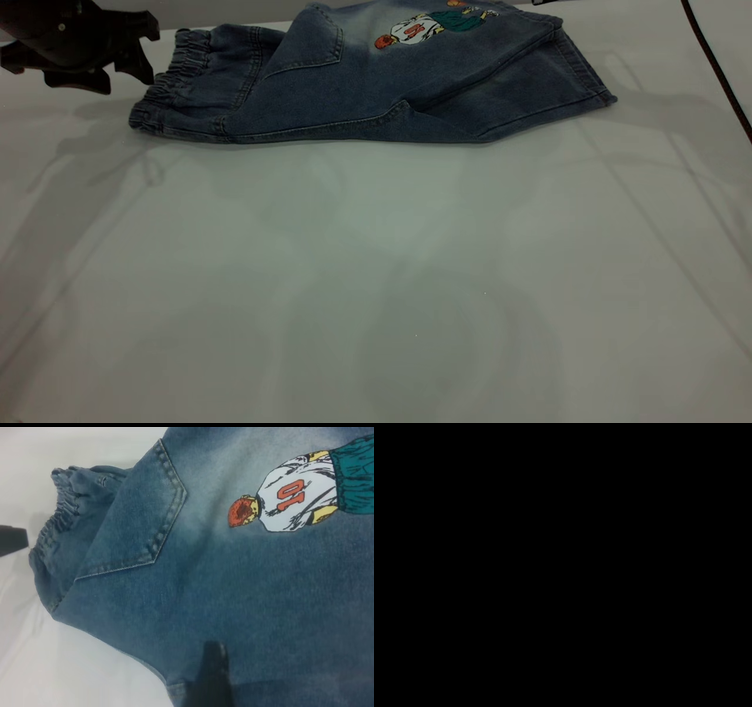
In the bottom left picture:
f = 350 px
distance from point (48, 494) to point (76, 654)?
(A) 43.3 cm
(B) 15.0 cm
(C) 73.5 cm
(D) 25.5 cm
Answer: (D) 25.5 cm
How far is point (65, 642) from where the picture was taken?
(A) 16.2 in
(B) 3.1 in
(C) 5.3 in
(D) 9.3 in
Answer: (A) 16.2 in
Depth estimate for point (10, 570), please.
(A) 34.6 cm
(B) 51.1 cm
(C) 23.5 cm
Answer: (B) 51.1 cm
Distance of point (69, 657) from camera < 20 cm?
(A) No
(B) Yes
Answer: (A) No
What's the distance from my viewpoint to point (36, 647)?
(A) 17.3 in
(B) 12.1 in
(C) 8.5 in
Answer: (A) 17.3 in
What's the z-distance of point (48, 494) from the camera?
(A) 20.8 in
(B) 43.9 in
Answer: (A) 20.8 in
